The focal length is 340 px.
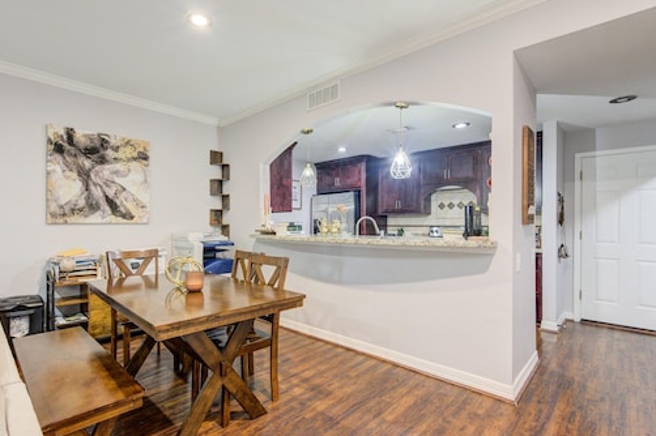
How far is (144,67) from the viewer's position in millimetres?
3066

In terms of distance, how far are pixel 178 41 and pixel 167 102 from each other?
1.52m

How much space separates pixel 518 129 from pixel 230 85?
8.77ft

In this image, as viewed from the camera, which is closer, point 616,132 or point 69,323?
point 69,323

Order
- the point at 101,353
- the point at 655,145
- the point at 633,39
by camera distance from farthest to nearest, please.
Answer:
the point at 655,145
the point at 633,39
the point at 101,353

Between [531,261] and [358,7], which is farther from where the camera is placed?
[531,261]

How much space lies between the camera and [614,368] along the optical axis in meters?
3.18

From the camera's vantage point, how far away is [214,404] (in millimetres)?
2250

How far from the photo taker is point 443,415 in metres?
2.26

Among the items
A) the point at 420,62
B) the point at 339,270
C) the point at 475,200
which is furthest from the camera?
the point at 475,200

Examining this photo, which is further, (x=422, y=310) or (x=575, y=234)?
(x=575, y=234)

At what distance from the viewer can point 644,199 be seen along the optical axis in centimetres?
437

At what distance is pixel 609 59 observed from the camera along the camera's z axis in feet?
8.32

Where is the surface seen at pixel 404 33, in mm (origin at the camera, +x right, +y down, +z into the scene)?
(563, -1413, 2694)

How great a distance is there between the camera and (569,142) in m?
4.84

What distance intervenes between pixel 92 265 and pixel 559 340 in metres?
4.93

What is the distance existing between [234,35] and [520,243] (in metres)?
2.67

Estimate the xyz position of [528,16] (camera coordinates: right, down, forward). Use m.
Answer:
(1.26, -1.29, 2.34)

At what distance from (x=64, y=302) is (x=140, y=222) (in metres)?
1.15

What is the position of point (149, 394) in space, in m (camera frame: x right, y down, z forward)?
(-1.26, 1.24, 2.29)

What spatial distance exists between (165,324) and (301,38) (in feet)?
7.56

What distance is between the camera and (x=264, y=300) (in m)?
1.99

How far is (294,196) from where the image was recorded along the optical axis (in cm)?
699
